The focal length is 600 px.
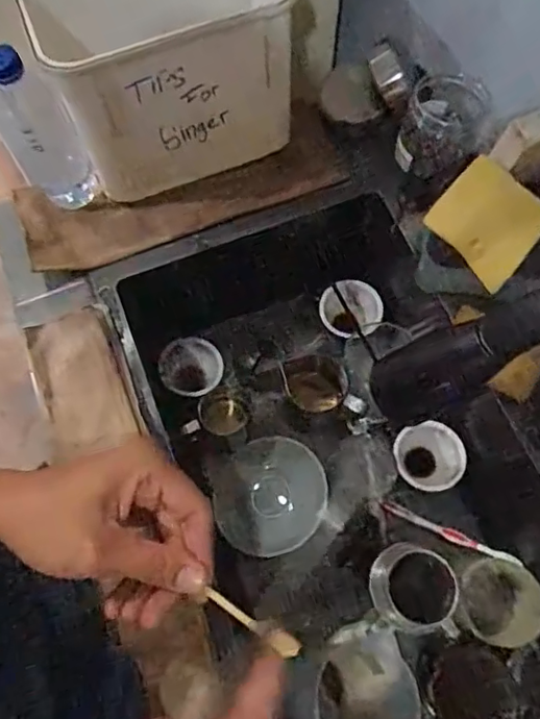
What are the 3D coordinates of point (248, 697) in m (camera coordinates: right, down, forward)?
(-0.012, 0.177, 0.324)

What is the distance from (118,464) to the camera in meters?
0.339

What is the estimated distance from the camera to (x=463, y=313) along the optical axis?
2.270 ft

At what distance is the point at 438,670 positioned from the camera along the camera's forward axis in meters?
0.711

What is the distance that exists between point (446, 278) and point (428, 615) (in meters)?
0.362

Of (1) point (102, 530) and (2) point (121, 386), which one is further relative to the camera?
(2) point (121, 386)

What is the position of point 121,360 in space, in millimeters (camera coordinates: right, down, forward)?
(-175, 0, 694)

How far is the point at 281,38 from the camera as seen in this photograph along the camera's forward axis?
1.951ft

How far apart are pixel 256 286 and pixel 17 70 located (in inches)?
14.81

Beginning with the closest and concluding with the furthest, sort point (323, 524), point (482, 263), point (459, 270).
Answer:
point (482, 263) → point (459, 270) → point (323, 524)

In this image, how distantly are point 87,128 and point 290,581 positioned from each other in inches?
24.05

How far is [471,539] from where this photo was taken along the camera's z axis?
760 millimetres

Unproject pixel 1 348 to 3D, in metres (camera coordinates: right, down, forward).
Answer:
(-0.748, -0.032, 1.631)

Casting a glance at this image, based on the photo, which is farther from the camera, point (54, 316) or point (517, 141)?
point (54, 316)

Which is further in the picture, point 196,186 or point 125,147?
point 196,186

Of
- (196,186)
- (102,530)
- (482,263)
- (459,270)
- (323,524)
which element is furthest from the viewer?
(323,524)

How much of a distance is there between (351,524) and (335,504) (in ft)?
0.107

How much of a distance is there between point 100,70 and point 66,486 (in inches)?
16.02

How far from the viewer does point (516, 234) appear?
1.916ft

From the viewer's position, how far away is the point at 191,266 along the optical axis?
73.2cm

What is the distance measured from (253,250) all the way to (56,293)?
0.802 ft

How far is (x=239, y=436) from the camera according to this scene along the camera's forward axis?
33.13 inches

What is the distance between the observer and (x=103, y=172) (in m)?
0.702
